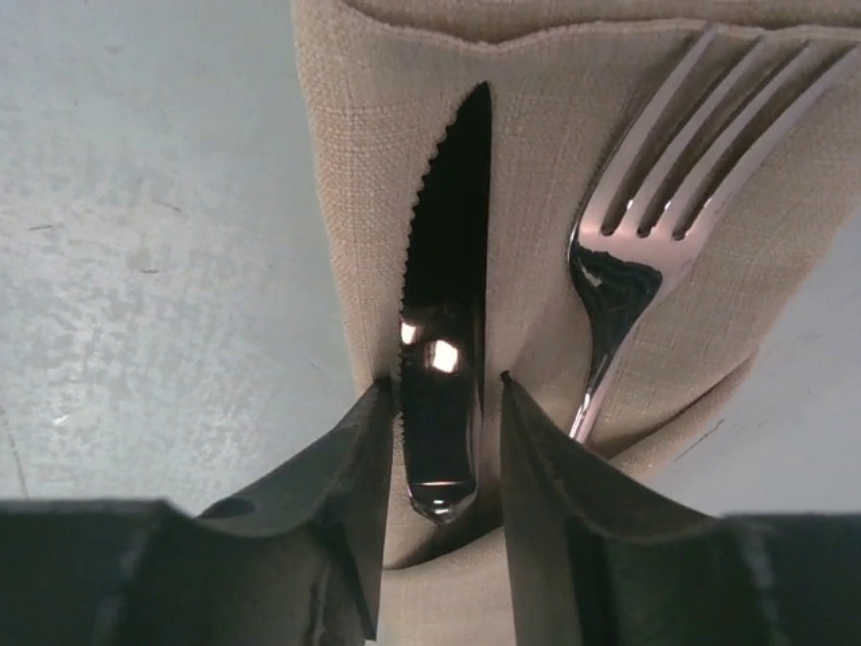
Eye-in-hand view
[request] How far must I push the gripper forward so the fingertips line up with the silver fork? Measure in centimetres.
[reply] Roughly 1.2 centimetres ahead of the tips.
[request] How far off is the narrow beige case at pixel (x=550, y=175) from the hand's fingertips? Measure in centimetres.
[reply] 6.2 centimetres in a straight line.
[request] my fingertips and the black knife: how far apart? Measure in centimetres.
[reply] Close to 4.1 centimetres.
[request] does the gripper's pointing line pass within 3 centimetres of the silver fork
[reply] nope
